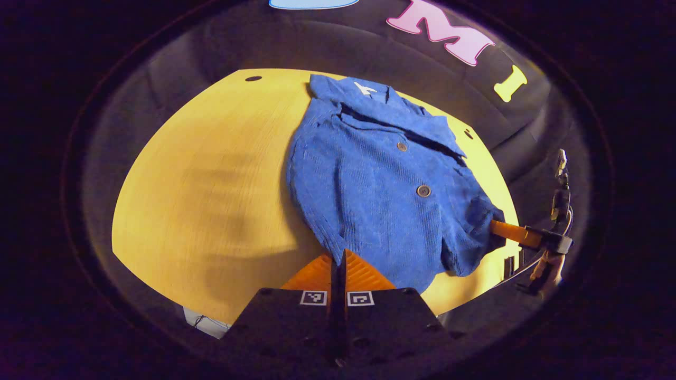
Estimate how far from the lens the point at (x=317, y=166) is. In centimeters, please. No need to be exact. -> 23 centimeters
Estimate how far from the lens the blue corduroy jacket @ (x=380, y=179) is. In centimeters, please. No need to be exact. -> 24 centimeters
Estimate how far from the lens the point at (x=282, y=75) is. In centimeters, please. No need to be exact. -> 40 centimeters
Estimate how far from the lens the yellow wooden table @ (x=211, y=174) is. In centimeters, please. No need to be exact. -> 19 centimeters
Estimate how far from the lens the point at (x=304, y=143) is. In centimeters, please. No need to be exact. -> 24 centimeters
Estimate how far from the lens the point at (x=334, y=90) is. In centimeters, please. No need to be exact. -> 34 centimeters
